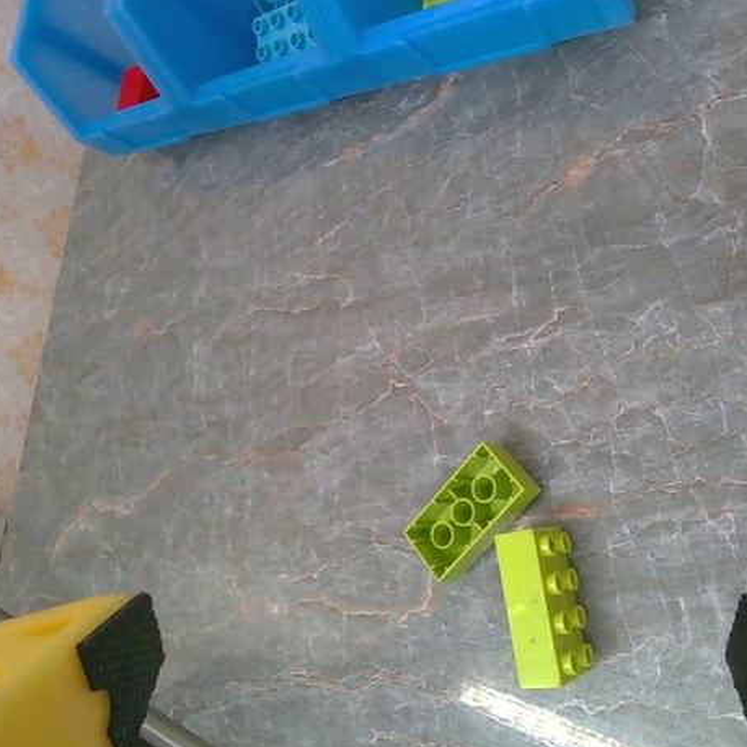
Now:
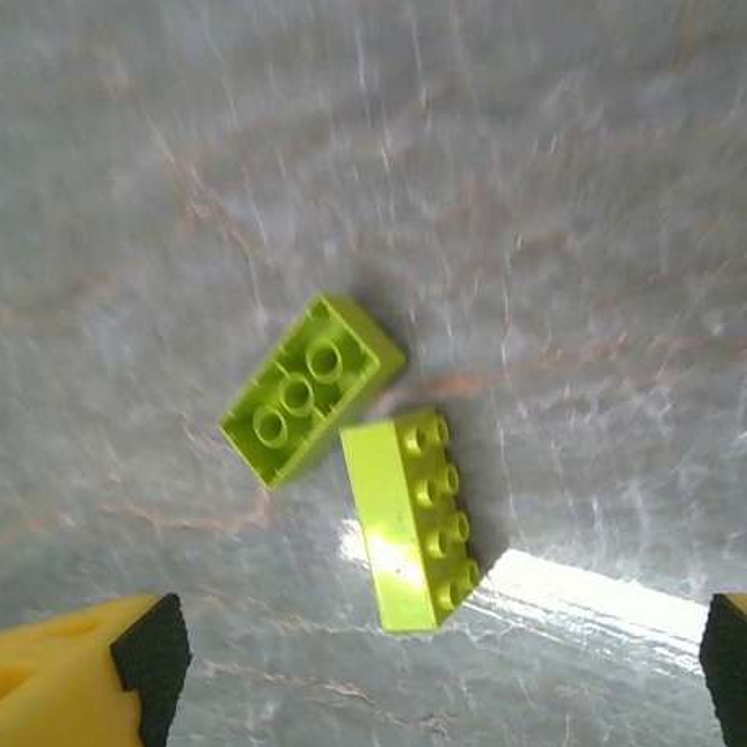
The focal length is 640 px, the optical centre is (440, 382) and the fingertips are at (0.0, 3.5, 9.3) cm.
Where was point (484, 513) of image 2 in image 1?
[597, 608]
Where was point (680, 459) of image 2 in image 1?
[745, 568]
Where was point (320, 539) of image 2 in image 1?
[470, 627]
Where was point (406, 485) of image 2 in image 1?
[541, 576]
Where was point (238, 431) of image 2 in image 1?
[418, 537]
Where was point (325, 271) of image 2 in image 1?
[484, 427]
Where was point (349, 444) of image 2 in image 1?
[501, 544]
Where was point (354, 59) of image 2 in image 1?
[510, 289]
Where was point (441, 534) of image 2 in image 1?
[565, 615]
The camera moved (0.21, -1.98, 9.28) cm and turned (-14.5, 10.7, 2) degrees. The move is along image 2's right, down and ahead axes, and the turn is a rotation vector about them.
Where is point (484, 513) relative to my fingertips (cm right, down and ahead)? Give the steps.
In image 1: (597, 608)
Lens distortion: small
With the camera's turn undone = (597, 608) rotated by (14.5, -10.7, -2) degrees = (474, 430)
Parallax in y = 430 - 513 = -83 px
Pixels from centre = 430 - 382 = 48 px
Depth = (focal length × move down - pixels from centre × move ahead) / parallax = (640 × (-1.98) - 48 × 9.28) / (-83) = (-1267.2 - 445.44) / (-83) = -1712.64 / (-83) = 20.6 cm
Right of the camera = (x - centre x) × depth / focal length = (484 - 440) × 20.6 / 640 = 1.4 cm
Down from the camera = (y - centre y) × depth / focal length = (513 - 382) × 20.6 / 640 = 4.2 cm
From the fingertips = (right, down, depth) - fingertips = (1.4, 4.2, 20.6) - (0.0, 3.5, 9.3) = (1.4, 0.7, 11.3) cm
Between the fingers? no
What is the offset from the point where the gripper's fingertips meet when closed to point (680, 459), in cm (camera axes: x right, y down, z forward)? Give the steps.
In image 1: (745, 568)
Lens distortion: small
With the camera's turn undone = (745, 568) rotated by (14.5, -10.7, -2) degrees = (603, 387)
Parallax in x = 603 - 680 = -77 px
Pixels from centre = 603 - 440 = 163 px
Depth = (focal length × move right - pixels from centre × move ahead) / parallax = (640 × 0.21 - 163 × 9.28) / (-77) = (134.4 - 1512.64) / (-77) = -1378.24 / (-77) = 17.9 cm
Right of the camera = (x - centre x) × depth / focal length = (680 - 440) × 17.9 / 640 = 6.7 cm
Down from the camera = (y - centre y) × depth / focal length = (459 - 382) × 17.9 / 640 = 2.2 cm
From the fingertips = (right, down, depth) - fingertips = (6.7, 2.2, 17.9) - (0.0, 3.5, 9.3) = (6.7, -1.3, 8.6) cm
Between the fingers? no
